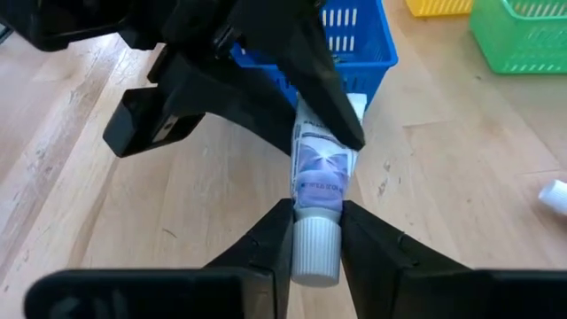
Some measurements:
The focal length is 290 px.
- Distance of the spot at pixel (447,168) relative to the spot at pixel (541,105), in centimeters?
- 10.8 centimeters
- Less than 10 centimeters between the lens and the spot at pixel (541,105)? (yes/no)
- no
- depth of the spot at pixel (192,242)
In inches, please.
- 7.3 inches
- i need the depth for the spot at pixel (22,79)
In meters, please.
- 0.326 meters
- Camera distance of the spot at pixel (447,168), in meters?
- 0.202 meters
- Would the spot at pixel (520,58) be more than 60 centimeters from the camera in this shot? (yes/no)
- no
